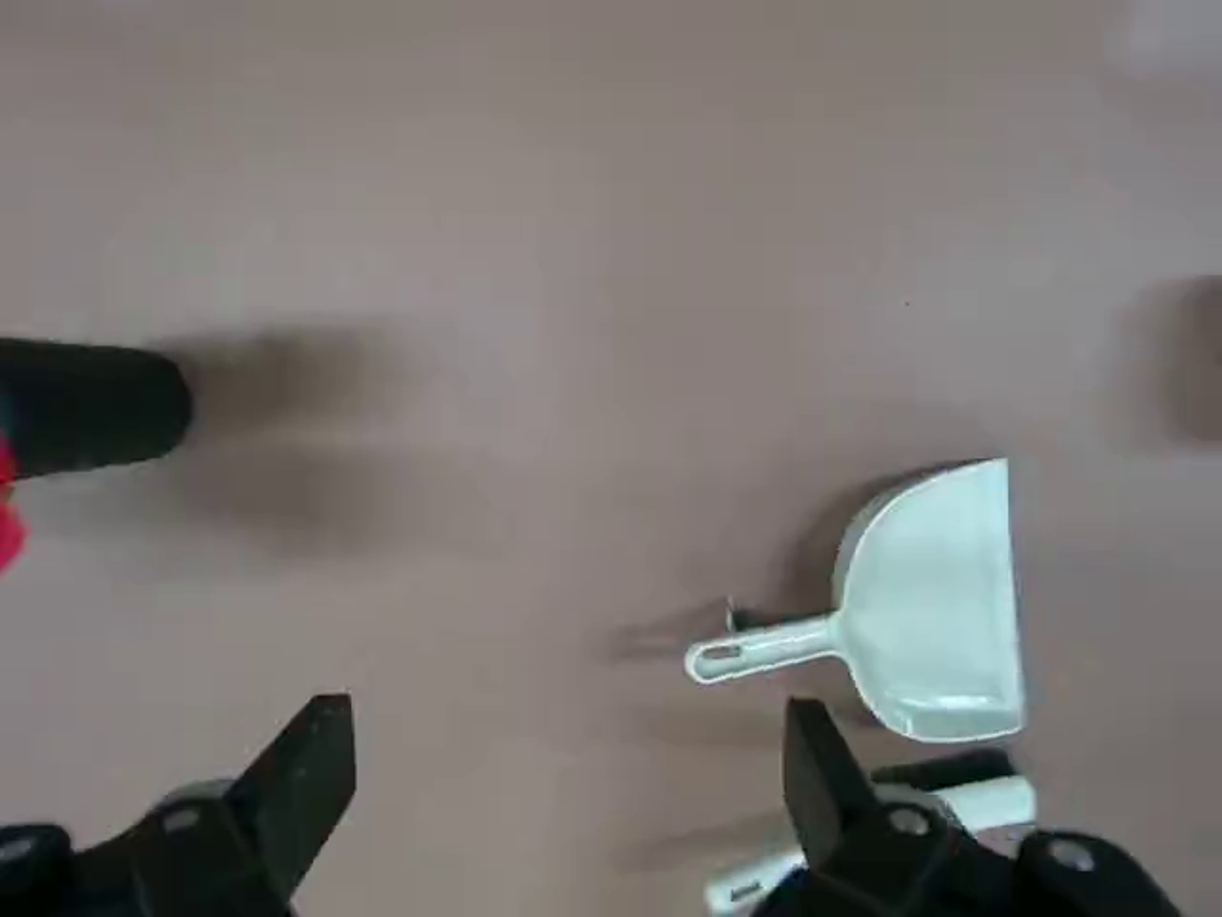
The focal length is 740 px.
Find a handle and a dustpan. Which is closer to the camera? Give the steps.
Handle: pixel (799, 640), depth: about 57.3 cm
Dustpan: pixel (923, 625), depth: about 63.2 cm
Compare the depths: 57.3 < 63.2
Closer: handle
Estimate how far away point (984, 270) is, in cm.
60.2
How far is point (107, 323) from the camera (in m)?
0.612
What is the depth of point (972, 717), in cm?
62.4
